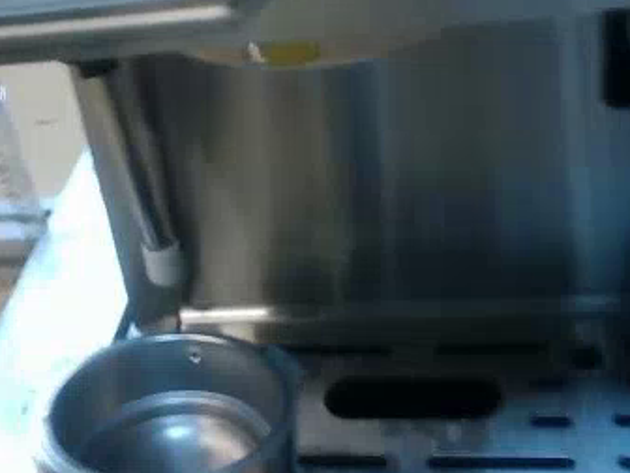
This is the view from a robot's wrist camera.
Prompt: How far is the basket at <177, 455> from where the picture was taken?
Response: It's roughly 291mm from the lens.

Prompt: For this photo, is the steam wand at <130, 192> or the spot at <179, 470> closer to the camera?
Response: The nearer one is the spot at <179, 470>.

Prompt: How far off is the spot at <276, 406> from whoever took this picture?
Response: Approximately 281mm.

Prompt: Find the depth of the spot at <158, 199>.
Response: It's 380mm away.

